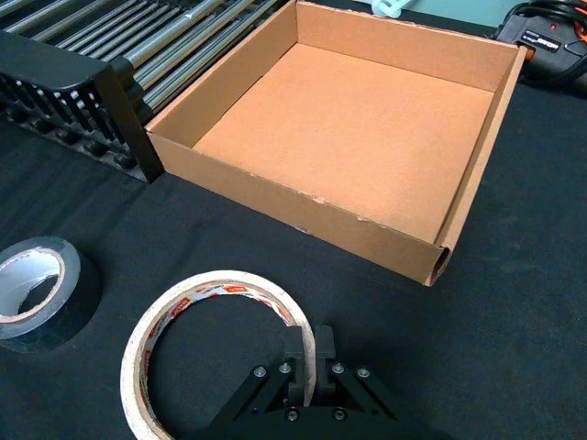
* **the point at (x=319, y=129) depth (mm):** 279
* **the white tape at pixel (x=221, y=283) depth (from camera) (mm):** 199
* **the silver tape at pixel (x=37, y=293) distance from viewpoint (mm):** 213
* **camera depth of the point at (x=78, y=268) (mm):** 195
* **depth at the point at (x=534, y=149) (mm):** 256
* **the point at (x=305, y=326) depth value (mm):** 183
* **depth of the brown box at pixel (x=285, y=196) (mm):** 206
